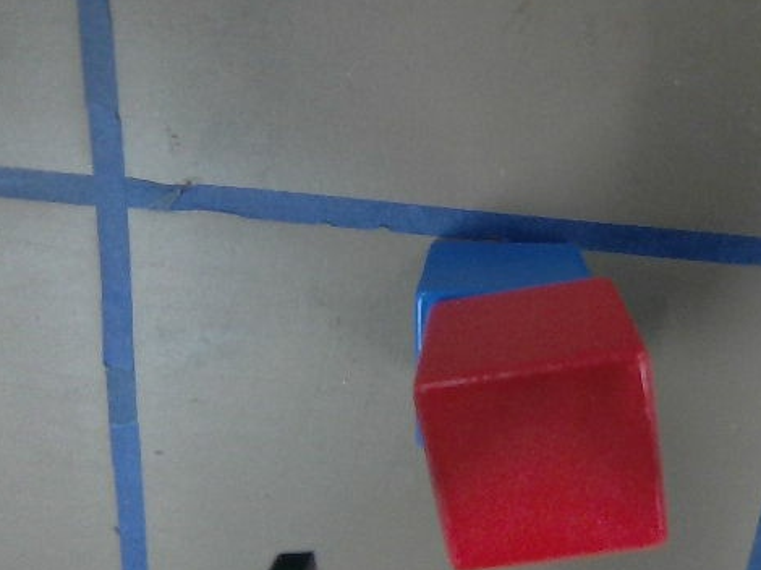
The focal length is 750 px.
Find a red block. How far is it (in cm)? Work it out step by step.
Location: (535, 391)
Edge pixels: (426, 441), (652, 407)
Apparent size = sqrt((652 - 426)^2 + (441 - 407)^2) = 229 px
Real size ≈ 4.7 cm
Depth = focal length * real size / apparent size = 750 * 4.7 / 229 = 15.4 cm
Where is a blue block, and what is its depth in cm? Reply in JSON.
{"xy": [462, 269], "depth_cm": 21.6}
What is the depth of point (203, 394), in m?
0.26
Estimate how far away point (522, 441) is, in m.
0.16
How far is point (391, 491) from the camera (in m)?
0.28
